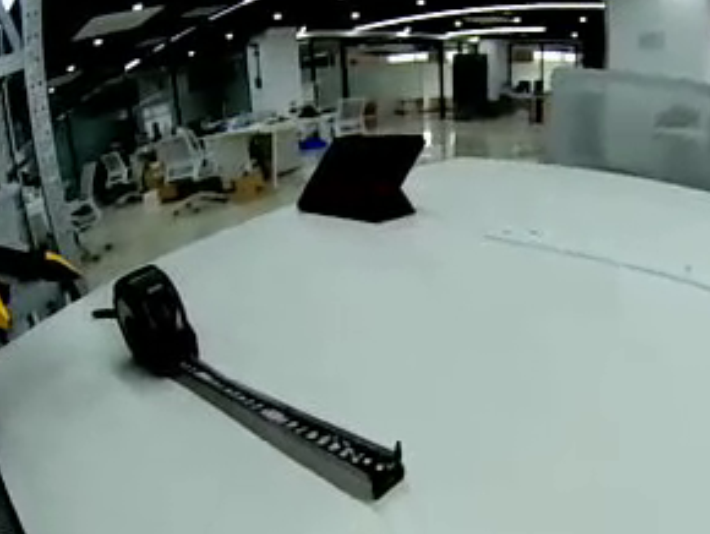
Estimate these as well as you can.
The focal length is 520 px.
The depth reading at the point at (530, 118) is 508.3 centimeters.
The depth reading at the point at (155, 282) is 43.0 centimeters.
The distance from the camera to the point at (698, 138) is 104.0 centimeters.
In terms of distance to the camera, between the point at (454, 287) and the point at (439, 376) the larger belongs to the point at (454, 287).
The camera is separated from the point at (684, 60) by 419.7 centimeters.
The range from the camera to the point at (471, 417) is 29.6 centimeters.
